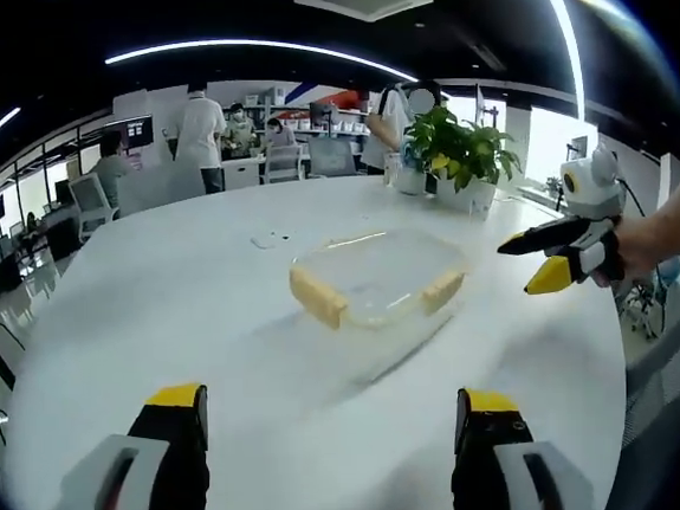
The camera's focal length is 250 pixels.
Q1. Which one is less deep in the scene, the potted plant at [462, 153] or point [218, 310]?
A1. point [218, 310]

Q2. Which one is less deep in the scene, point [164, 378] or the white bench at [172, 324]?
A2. point [164, 378]

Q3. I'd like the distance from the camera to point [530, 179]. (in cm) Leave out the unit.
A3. 405.8

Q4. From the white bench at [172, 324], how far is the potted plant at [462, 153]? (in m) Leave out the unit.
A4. 0.777

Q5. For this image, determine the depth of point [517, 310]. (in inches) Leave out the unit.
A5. 10.7

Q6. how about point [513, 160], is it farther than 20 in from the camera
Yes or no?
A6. yes

